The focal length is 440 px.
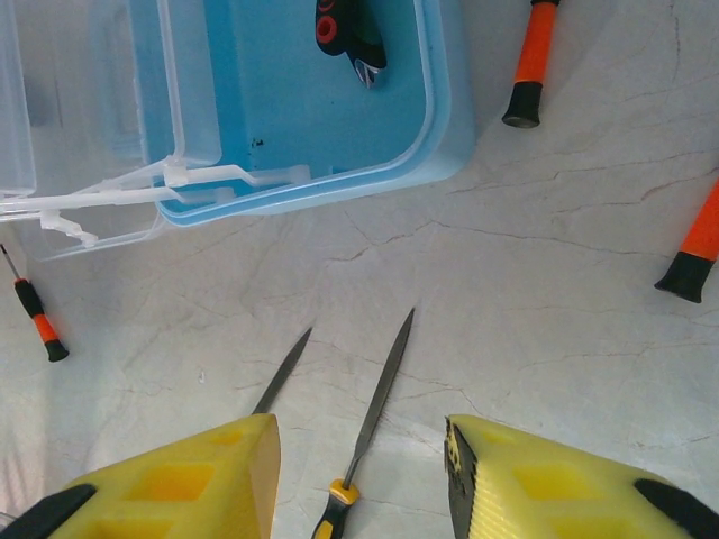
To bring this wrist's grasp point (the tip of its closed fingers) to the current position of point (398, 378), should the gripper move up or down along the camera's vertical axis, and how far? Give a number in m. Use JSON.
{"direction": "down", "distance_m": 0.024}

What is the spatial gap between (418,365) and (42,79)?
0.417 meters

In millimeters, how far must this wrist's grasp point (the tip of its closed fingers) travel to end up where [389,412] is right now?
158

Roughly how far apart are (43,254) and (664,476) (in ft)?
1.625

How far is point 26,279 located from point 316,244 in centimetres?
34.5

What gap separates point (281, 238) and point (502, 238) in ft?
0.433

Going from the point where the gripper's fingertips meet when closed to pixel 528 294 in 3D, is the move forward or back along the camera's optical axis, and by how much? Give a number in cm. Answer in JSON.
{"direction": "forward", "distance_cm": 11.0}

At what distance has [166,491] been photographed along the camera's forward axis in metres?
0.071

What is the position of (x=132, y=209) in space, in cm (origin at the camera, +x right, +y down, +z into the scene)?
(-17.4, -4.8, 34.3)

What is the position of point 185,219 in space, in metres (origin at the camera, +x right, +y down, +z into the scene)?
(-0.080, -0.025, 0.210)

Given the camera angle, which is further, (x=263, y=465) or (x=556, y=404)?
(x=556, y=404)

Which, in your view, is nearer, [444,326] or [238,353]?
[444,326]

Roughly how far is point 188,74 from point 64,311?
320 mm

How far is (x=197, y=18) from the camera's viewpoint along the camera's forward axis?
194 millimetres

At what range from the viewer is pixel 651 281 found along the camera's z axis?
0.179 meters

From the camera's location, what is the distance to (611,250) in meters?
0.185

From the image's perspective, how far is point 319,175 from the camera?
0.253 meters

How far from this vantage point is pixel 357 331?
25.0 cm

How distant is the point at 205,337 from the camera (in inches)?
12.31

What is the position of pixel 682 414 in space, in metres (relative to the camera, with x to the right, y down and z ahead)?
(0.133, 0.058, 0.177)

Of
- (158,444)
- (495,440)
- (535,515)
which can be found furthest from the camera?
(158,444)

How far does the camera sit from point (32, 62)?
1.309ft

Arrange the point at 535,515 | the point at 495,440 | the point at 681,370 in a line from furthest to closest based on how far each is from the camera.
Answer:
1. the point at 681,370
2. the point at 495,440
3. the point at 535,515

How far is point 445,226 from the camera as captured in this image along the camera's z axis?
0.220 metres

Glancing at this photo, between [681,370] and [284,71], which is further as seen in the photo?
[284,71]

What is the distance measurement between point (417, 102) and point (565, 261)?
0.104m

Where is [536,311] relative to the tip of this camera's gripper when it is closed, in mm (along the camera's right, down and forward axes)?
(82, -16, 109)
